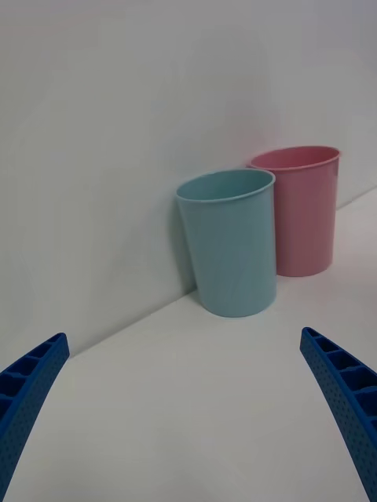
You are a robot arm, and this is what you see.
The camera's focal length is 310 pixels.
distance the pink bin located at (305, 187) to the light blue bin located at (229, 230) (m):
0.173
the light blue bin located at (229, 230) est. width (m):
0.146
est. length of the light blue bin located at (229, 230) (m):
0.267
the pink bin located at (305, 187) depth (m):
0.530
